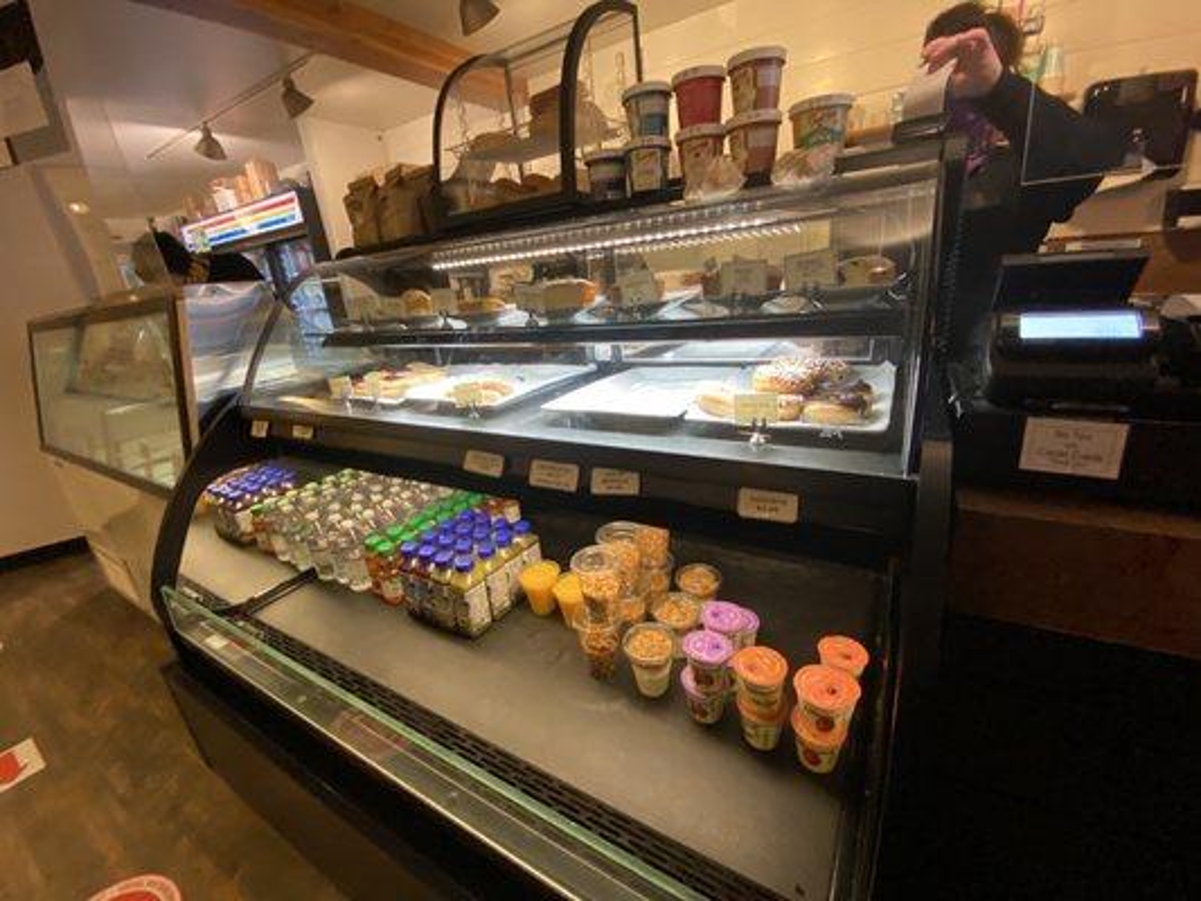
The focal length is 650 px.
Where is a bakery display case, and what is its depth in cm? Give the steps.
Location: (138, 406)
Opposite edges: (89, 543), (185, 287)
Span in the image = √((185 − 89)² + (543 − 287)²) = 273 px
Actual span ≈ 89.1 cm
Distance = focal length × actual span / span in the image = 650 × 89.1 / 273 = 212.1 cm
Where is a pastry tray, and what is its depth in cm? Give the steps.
Location: (864, 372)
Opposite edges: (690, 406), (891, 399)
Span in the image = √((891 − 690)² + (406 − 399)²) = 201 px
Actual span ≈ 36.2 cm
Distance = focal length × actual span / span in the image = 650 × 36.2 / 201 = 117.1 cm
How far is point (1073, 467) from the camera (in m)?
0.94
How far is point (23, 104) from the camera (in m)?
2.31
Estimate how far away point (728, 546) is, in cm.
132.0
